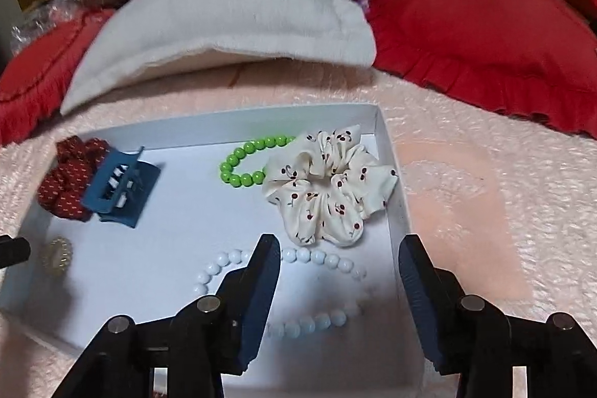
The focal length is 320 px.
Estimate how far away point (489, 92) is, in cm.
28.9
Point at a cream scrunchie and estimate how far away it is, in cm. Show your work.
Pixel: (326, 184)
Edges: (291, 142), (363, 229)
Size in the image = √((363 − 291)² + (229 − 142)²) = 113 px
Actual size ≈ 7.4 cm
Depth = focal length × actual size / size in the image = 320 × 7.4 / 113 = 21.0 cm
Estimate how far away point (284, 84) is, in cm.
32.8
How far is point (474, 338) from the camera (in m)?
0.06
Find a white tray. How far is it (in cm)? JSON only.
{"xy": [139, 272], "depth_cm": 19.3}
